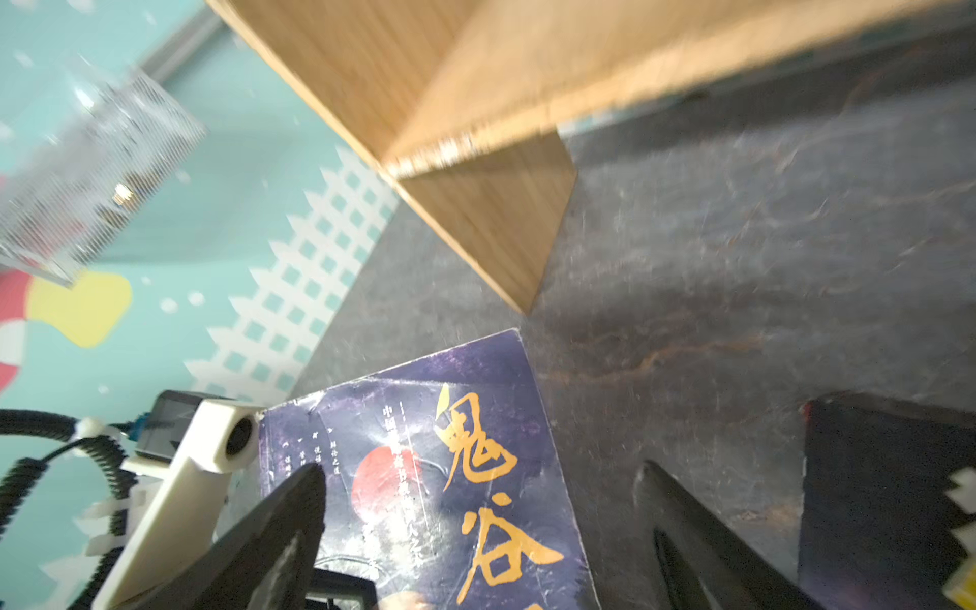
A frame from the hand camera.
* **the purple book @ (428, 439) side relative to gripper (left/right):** Left
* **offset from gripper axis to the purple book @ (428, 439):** 0.9 inches left, 1.7 inches down
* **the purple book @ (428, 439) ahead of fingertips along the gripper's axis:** 2.1 inches
